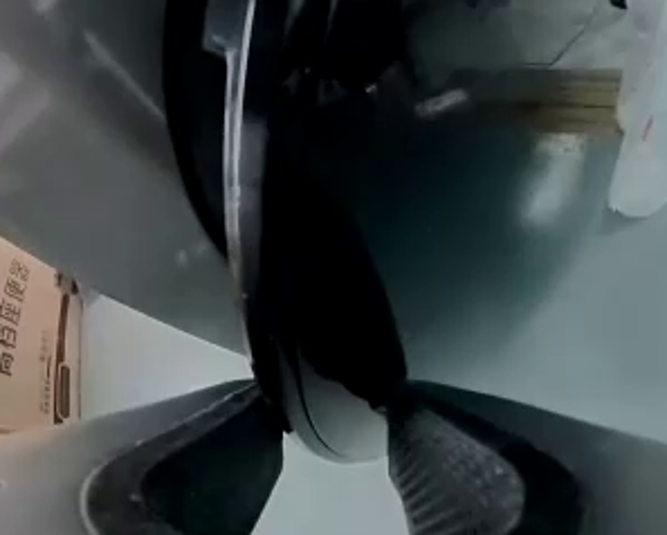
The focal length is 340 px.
measured depth of the spot at (115,261) (m):
0.166
depth at the spot at (95,405) (m):
0.904
front-most of the spot at (61,158), the spot at (43,277):
spot at (61,158)
